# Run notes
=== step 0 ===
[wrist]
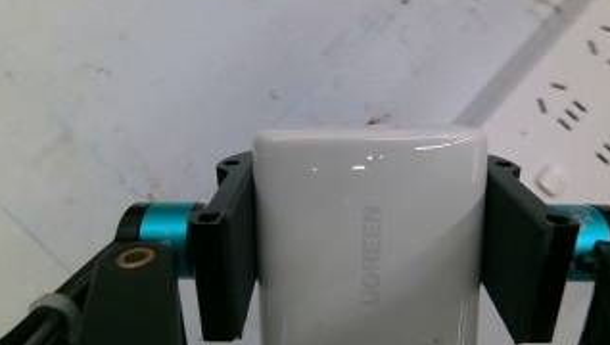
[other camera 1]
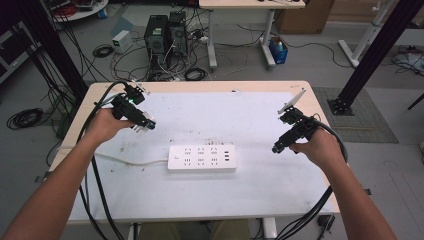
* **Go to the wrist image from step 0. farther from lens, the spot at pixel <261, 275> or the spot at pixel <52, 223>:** spot at pixel <52, 223>
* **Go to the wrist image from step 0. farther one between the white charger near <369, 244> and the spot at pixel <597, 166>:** spot at pixel <597, 166>
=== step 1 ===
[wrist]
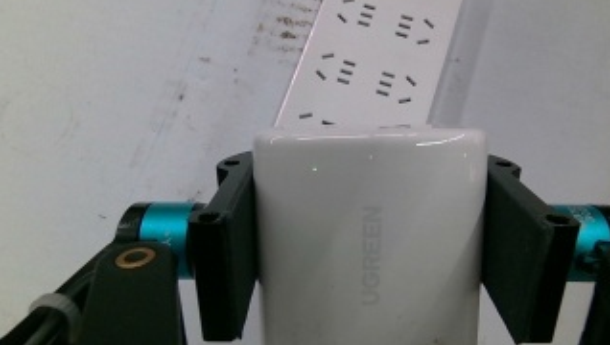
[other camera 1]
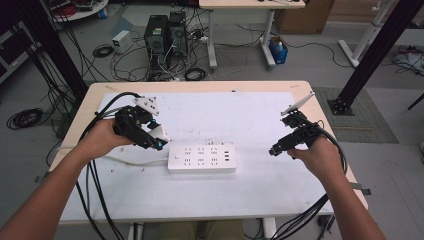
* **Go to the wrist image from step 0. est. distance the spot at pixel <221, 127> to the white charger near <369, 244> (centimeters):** 16.0
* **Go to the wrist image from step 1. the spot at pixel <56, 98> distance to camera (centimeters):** 29.8
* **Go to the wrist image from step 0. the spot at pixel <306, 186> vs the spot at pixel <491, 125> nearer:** spot at pixel <306, 186>
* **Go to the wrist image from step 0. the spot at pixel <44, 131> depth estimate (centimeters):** 23.3
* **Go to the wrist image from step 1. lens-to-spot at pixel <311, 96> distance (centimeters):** 25.5
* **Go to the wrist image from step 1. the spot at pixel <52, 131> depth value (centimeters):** 29.2
